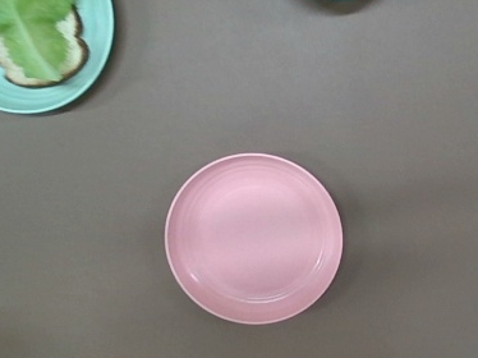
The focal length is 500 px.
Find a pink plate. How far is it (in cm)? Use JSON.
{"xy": [253, 233], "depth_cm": 57.5}
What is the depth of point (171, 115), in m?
0.550
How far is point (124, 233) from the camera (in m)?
0.575
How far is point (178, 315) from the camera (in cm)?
59.5
